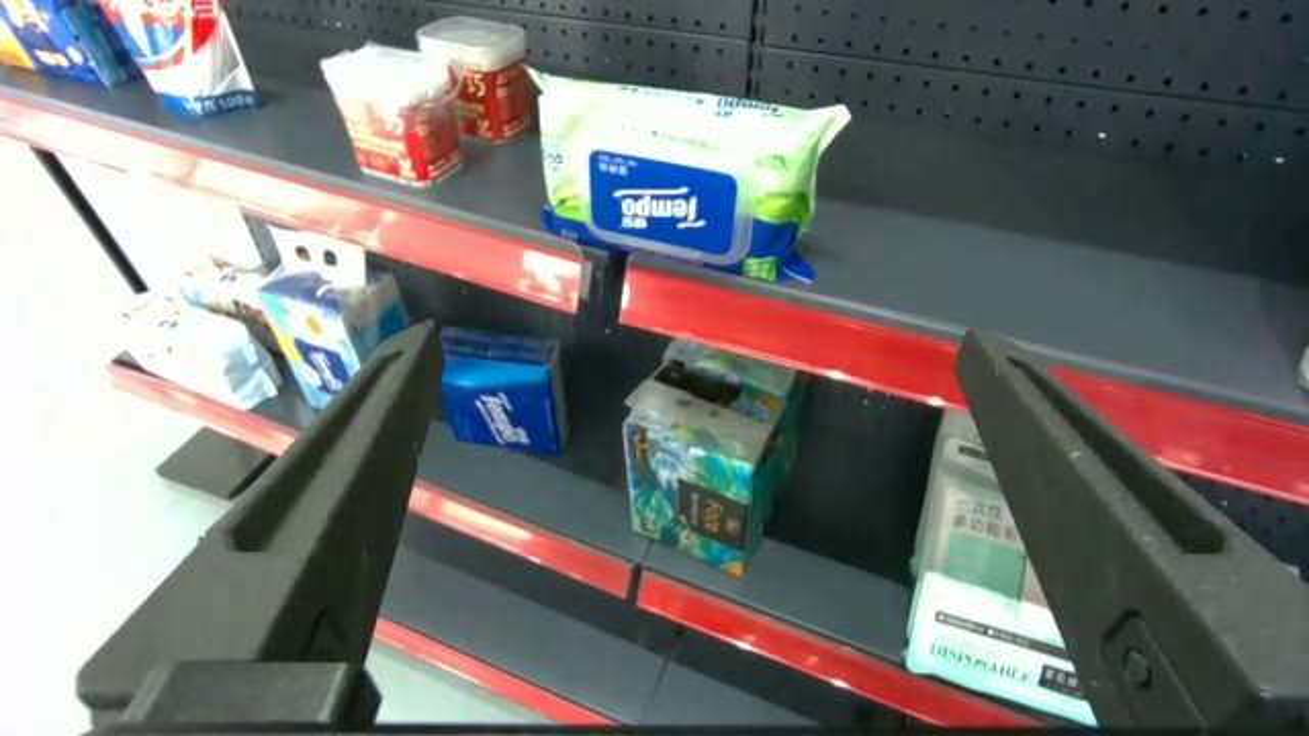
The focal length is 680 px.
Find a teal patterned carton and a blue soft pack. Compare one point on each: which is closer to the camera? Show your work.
Teal patterned carton: pixel (706, 461), depth: about 59.3 cm
Blue soft pack: pixel (502, 389), depth: about 72.8 cm
Compare the depths: 59.3 < 72.8
Answer: teal patterned carton
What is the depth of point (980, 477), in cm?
66.3
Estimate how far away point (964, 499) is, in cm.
65.2
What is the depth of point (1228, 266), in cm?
44.2
